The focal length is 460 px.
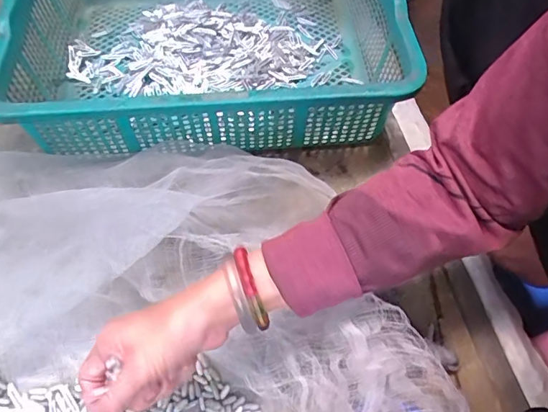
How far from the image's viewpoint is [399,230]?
332 millimetres

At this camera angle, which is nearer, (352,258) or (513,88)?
(513,88)

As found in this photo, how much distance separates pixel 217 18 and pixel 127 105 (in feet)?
0.898

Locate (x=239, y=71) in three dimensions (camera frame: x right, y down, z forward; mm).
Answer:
(-47, -185, 627)

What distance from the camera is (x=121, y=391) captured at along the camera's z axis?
32.9cm

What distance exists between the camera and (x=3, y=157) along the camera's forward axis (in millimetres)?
532

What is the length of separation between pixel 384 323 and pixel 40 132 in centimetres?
41.2

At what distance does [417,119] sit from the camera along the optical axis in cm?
63.4

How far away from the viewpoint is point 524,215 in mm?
326

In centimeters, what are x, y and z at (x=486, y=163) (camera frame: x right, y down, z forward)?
(14.4, -2.9, 31.1)

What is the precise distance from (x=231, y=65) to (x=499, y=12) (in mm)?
397

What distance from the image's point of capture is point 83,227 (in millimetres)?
463

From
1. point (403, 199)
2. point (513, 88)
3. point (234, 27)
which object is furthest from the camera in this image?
point (234, 27)

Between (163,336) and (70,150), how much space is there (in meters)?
0.309

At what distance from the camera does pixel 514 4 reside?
0.298 m

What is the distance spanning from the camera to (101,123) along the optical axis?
49.0 centimetres

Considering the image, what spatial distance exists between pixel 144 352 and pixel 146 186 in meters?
0.205

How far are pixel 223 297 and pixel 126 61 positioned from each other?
17.50 inches

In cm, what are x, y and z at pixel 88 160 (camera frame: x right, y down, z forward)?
(-22.2, -5.5, 55.4)

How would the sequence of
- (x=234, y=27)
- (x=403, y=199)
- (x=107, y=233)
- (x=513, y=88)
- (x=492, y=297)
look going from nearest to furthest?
(x=513, y=88)
(x=403, y=199)
(x=107, y=233)
(x=492, y=297)
(x=234, y=27)

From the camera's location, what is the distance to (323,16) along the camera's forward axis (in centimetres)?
72.8

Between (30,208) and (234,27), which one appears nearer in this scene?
(30,208)

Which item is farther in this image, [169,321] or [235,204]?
[235,204]
